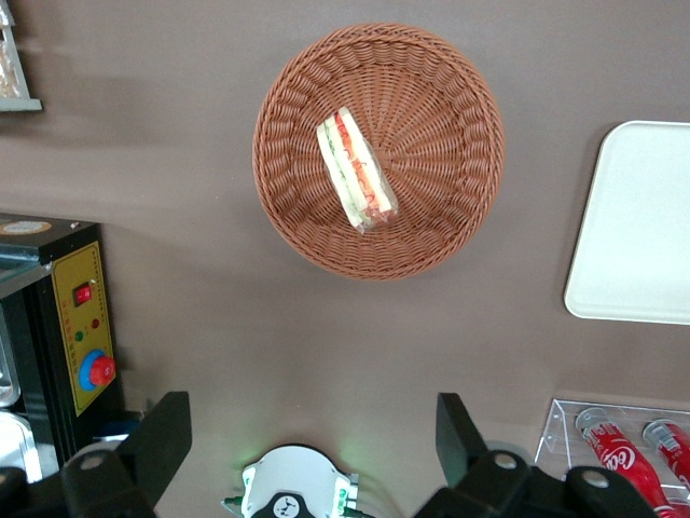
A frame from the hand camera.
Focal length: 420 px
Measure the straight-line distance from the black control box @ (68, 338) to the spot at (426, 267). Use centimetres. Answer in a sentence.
The distance from the black control box @ (68, 338) to the spot at (426, 267) is 47.1 cm.
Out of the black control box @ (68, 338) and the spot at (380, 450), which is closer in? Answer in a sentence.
Out of the black control box @ (68, 338) and the spot at (380, 450), closest to the camera is the black control box @ (68, 338).
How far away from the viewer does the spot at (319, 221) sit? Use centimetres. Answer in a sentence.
In camera coordinates, the spot at (319, 221) has a depth of 56.0 cm.
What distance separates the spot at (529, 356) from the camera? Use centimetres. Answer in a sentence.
The spot at (529, 356) appears at a camera distance of 62.7 cm.
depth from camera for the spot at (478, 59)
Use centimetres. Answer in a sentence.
The spot at (478, 59) lies at roughly 49.1 cm from the camera.
